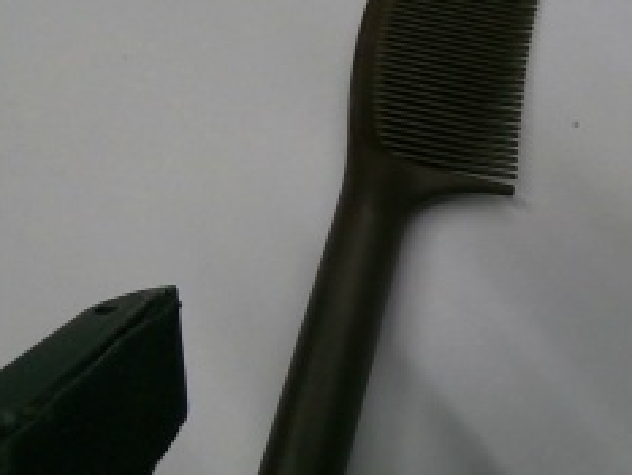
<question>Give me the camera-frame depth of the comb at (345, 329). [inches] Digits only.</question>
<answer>5.5</answer>
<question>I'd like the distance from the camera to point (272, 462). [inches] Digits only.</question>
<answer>5.3</answer>
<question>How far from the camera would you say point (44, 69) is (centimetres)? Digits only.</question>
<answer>21.0</answer>
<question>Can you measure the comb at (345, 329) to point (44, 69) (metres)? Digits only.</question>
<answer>0.140</answer>
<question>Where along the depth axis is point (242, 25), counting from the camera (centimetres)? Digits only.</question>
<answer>20.0</answer>
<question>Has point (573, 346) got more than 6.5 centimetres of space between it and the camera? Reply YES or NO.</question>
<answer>YES</answer>
